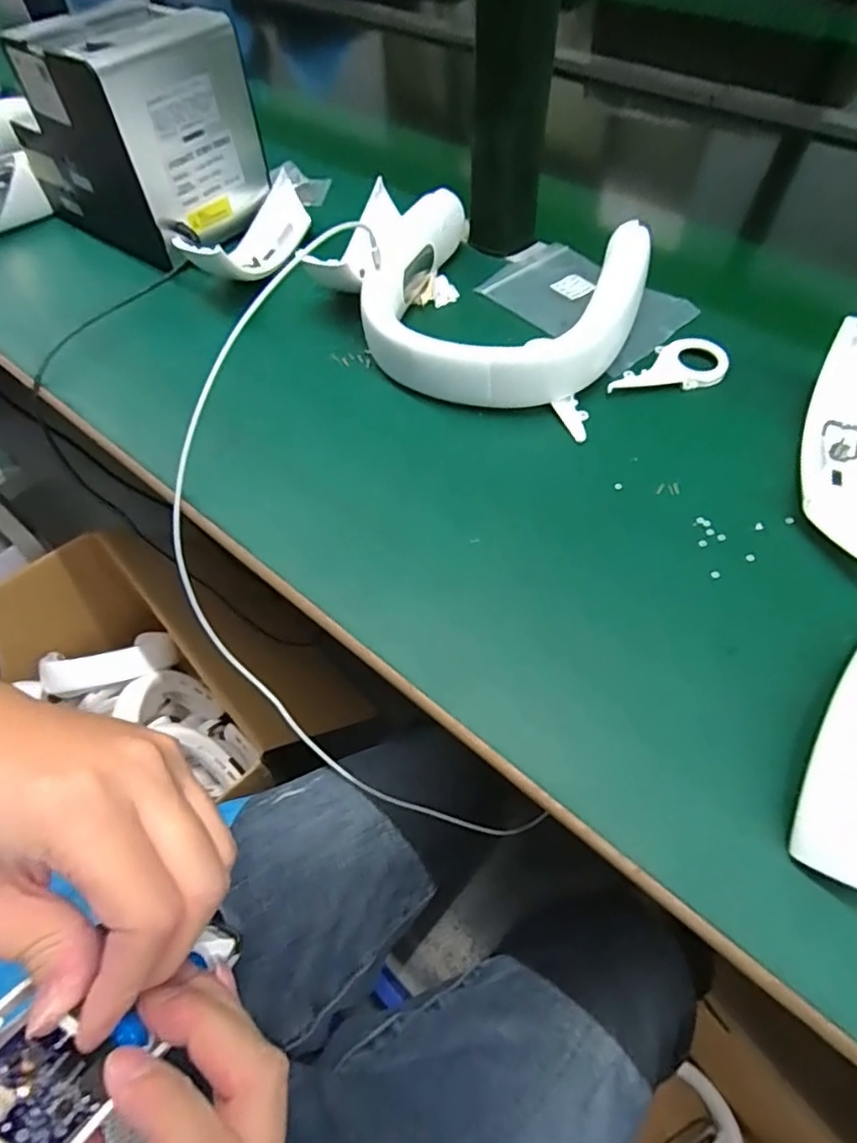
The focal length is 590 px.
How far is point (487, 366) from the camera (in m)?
0.405
